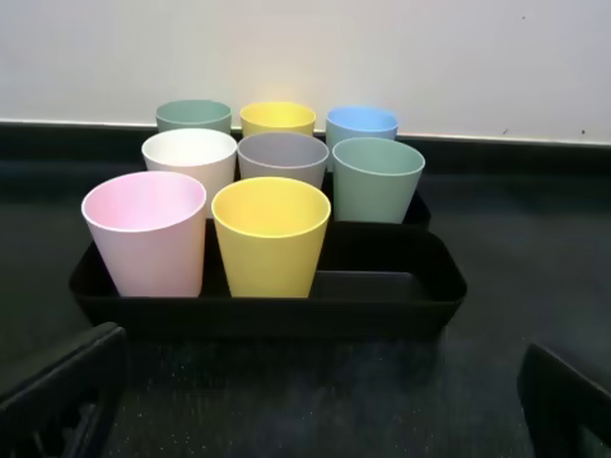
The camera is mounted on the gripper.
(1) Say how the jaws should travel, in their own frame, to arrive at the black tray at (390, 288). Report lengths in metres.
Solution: It's 0.058 metres right, 0.120 metres down and 0.216 metres forward in the gripper's frame.
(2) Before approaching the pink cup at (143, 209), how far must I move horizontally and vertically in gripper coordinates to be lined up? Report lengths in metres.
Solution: The alignment correction needed for the pink cup at (143, 209) in the gripper's frame is 0.125 metres left and 0.042 metres down.
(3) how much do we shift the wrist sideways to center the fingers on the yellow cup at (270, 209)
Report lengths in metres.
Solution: 0.036 metres left, approximately.
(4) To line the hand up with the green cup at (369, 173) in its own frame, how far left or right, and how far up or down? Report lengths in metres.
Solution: The sideways and vertical offset from the gripper's axis to the green cup at (369, 173) is 0.037 metres right and 0.032 metres down.
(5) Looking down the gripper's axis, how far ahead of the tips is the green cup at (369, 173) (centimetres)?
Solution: Something like 24.4 centimetres.
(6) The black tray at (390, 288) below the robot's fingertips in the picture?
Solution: No.
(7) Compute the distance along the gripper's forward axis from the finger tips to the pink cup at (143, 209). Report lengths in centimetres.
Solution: 18.8 centimetres ahead.
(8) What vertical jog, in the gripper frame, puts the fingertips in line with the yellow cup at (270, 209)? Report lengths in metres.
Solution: It's 0.044 metres down in the gripper's frame.
